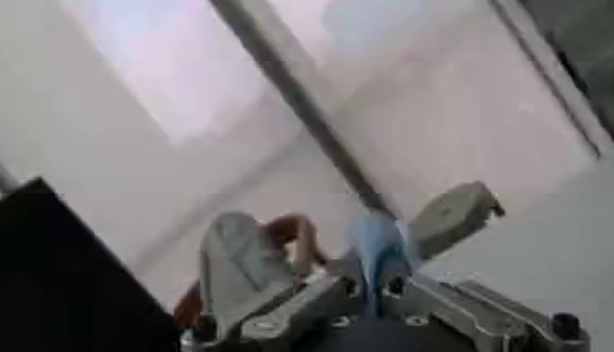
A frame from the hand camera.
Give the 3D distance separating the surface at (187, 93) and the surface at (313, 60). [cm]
48.1cm
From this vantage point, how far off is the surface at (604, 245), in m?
0.505m
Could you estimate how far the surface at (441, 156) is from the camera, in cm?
183.9cm
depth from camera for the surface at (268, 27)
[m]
1.820m
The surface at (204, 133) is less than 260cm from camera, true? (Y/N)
Y
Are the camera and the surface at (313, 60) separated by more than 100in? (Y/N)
N
